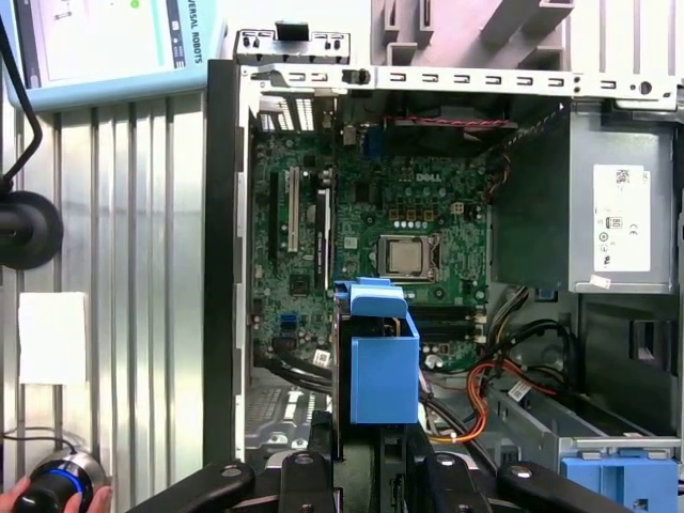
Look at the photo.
At what distance from the camera does the motherboard near (395, 245) appear? A rough figure will do. Reply in plain English.

Measured from the camera, the motherboard near (395, 245) is 436 mm away.

What's the camera depth reading for point (294, 65)? A rough figure will do. Reply in plain English.

Along the camera's viewing axis, point (294, 65) is 283 mm out.

What distance is point (385, 37) from the camera at? A rough figure will do. Reply in plain English.

Point (385, 37) is at a depth of 437 mm.

How much distance lies between point (481, 26) and point (637, 32), point to point? A rough figure will do. Reply in plain English.

The vector from point (481, 26) to point (637, 32) has a length of 180 mm.

